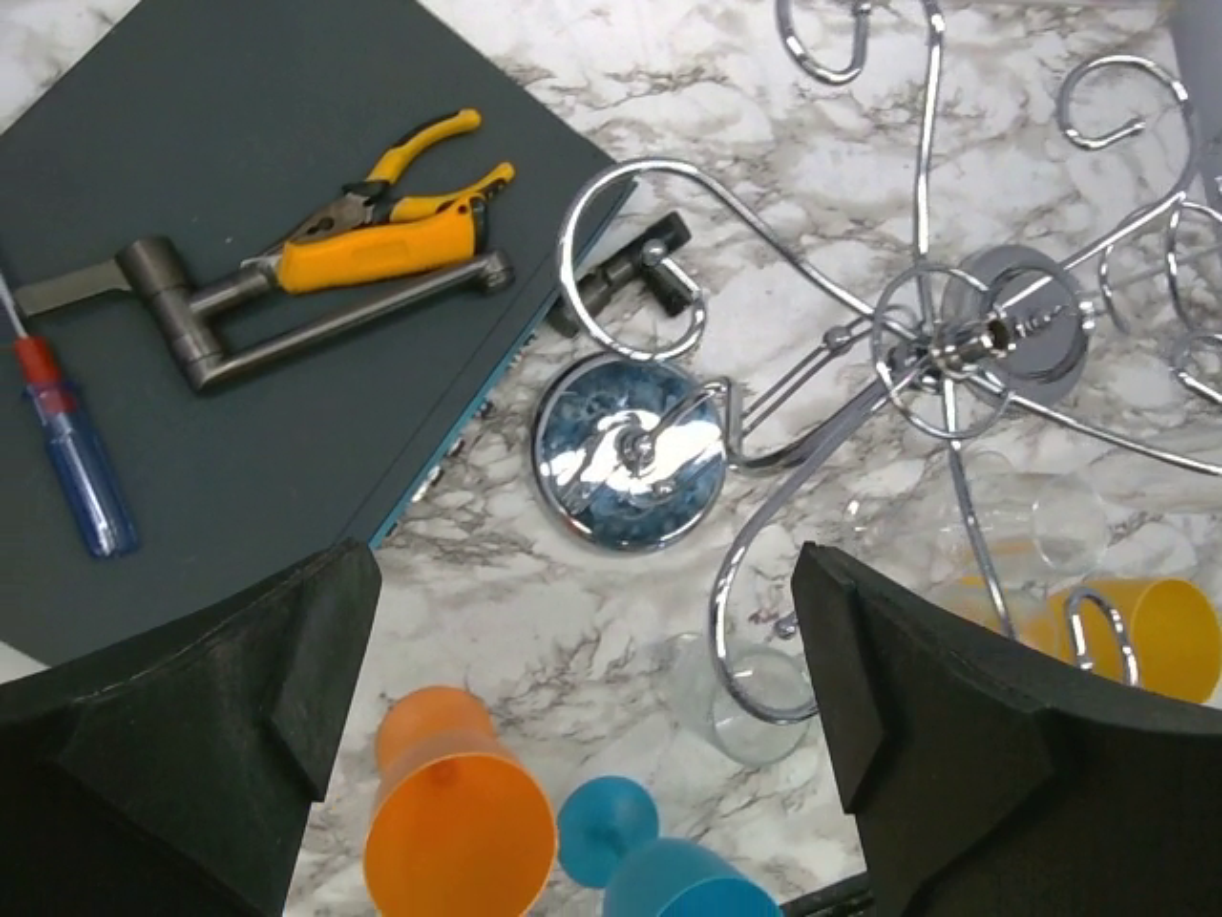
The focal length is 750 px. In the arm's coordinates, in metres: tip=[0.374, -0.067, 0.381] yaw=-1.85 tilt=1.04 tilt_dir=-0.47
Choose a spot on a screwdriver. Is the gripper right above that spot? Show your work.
Screwdriver: pixel (73, 447)
Where the gripper would land: (436, 570)
Offset right in the image ≈ -0.192 m
Offset up in the image ≈ 0.061 m
Image right, in the arm's axes = (cos(yaw), sin(yaw)) = (cos(-1.85), sin(-1.85)) = (-0.276, -0.961)
Image up, in the arm's axes = (-sin(yaw), cos(yaw)) = (0.961, -0.276)
Move = offset right × image right + offset up × image up = -0.192 × (-0.276, -0.961) + 0.061 × (0.961, -0.276) = (0.112, 0.168) m
New position = tip + move = (0.374, -0.067) + (0.112, 0.168) = (0.486, 0.101) m
Distance to move = √(0.112² + 0.168²) = 0.202 m
Lined up (within 0.02 m)? 0.202 ≥ 0.02, so no
